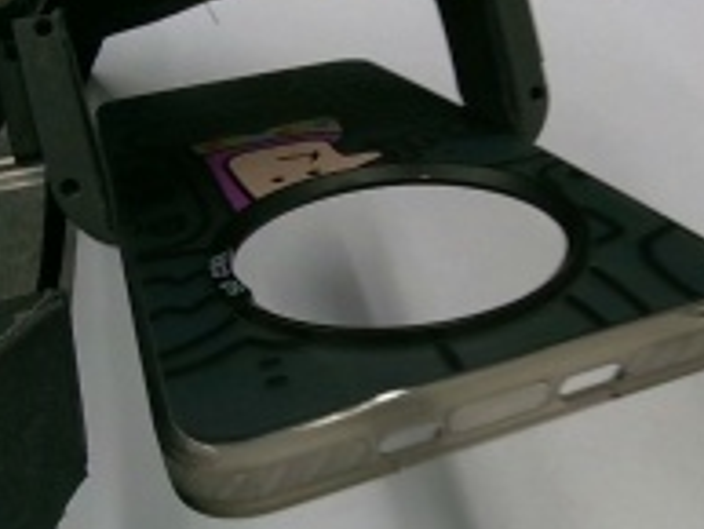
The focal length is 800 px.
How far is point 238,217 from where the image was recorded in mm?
134

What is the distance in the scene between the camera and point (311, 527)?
19.6cm

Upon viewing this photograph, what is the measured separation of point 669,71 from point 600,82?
0.032 metres

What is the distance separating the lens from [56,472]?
0.087 m

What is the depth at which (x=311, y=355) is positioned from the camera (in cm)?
9.6

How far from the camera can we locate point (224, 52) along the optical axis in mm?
367

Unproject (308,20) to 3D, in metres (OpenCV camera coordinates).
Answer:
(-0.021, -0.119, 0.386)

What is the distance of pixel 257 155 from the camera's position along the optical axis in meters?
0.159

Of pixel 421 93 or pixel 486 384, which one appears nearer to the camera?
pixel 486 384

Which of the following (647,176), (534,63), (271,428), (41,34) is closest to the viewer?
(271,428)

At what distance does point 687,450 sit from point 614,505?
0.027 metres

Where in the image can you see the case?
[421, 286]

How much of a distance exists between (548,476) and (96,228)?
0.130m

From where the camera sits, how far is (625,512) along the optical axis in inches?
7.61

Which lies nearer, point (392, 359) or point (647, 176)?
point (392, 359)

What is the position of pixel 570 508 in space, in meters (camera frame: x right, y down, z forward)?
(0.055, 0.061, 0.195)

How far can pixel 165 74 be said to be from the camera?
355 mm

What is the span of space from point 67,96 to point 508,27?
0.282 feet
